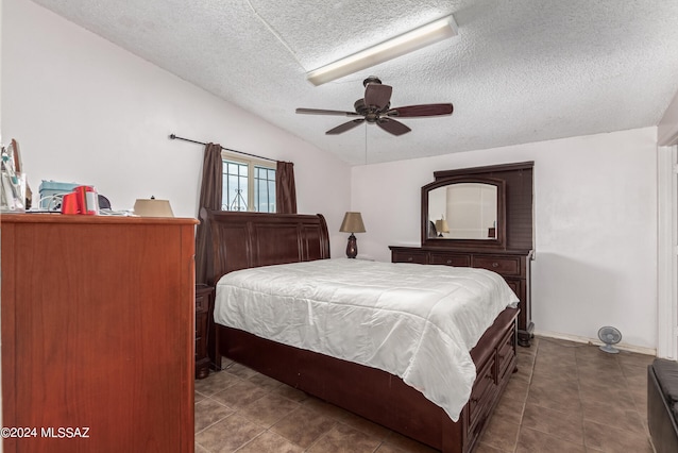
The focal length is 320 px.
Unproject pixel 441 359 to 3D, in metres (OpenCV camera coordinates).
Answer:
(0.54, 0.70, 1.67)

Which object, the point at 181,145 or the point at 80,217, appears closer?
the point at 80,217

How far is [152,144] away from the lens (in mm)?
3155

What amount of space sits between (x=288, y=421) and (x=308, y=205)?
315 cm

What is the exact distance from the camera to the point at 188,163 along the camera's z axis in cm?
345

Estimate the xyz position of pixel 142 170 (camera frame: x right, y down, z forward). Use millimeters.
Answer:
(-1907, -542, 3091)

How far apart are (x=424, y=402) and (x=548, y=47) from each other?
2672 mm

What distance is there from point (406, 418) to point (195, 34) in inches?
129

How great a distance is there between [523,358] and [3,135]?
4906 millimetres

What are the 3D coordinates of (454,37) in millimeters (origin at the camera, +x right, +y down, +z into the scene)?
(866, -1416, 2385)

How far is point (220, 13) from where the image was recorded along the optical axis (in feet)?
7.91

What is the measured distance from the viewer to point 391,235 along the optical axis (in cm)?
533

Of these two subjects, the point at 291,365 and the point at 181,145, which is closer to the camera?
the point at 291,365

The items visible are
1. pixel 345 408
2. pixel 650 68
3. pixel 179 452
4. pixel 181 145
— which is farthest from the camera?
pixel 181 145

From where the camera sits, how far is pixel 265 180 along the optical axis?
14.2ft

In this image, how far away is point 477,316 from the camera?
80.8 inches

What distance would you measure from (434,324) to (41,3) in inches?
146

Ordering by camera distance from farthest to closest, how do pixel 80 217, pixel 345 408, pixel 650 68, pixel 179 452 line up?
pixel 650 68 → pixel 345 408 → pixel 179 452 → pixel 80 217

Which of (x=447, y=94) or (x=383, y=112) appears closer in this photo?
(x=383, y=112)

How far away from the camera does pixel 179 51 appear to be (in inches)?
115

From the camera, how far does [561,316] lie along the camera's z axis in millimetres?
3882

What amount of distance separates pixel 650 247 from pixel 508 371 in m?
2.33

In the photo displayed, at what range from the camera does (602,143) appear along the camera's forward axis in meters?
3.66
